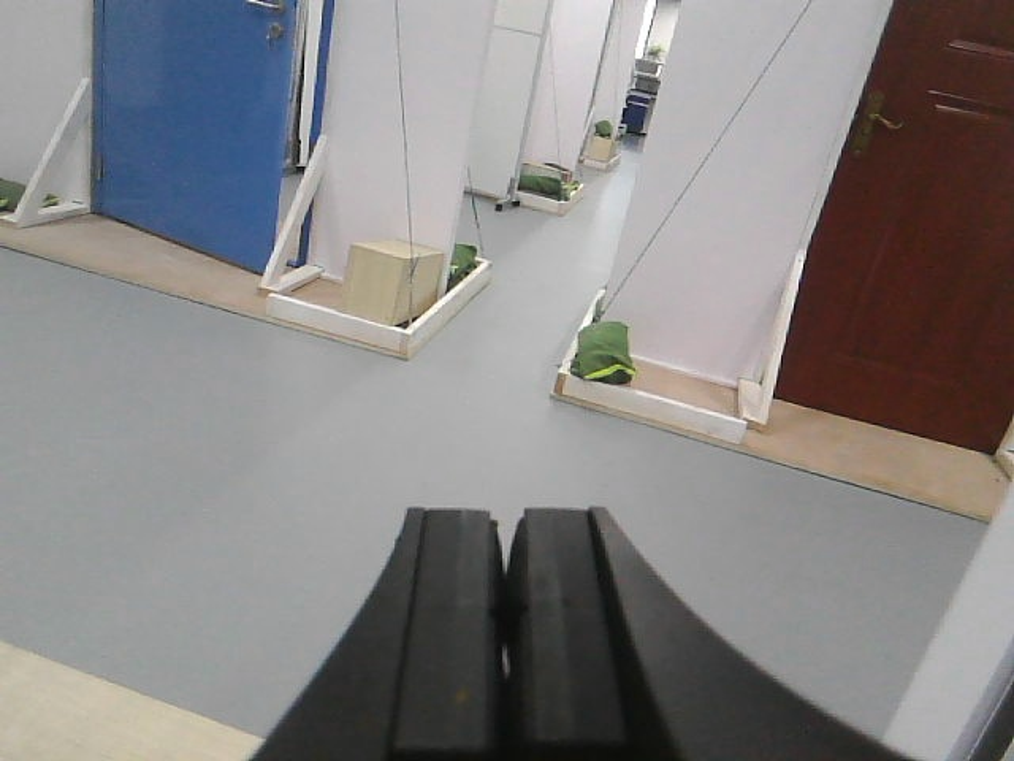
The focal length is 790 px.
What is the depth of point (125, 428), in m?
1.976
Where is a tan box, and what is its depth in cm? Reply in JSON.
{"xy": [392, 281], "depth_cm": 269.5}
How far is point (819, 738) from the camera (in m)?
0.070
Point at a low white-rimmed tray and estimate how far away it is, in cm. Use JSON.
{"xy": [357, 325], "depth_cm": 272.4}
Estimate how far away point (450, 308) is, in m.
3.125
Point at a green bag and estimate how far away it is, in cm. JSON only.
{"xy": [602, 351], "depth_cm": 265.4}
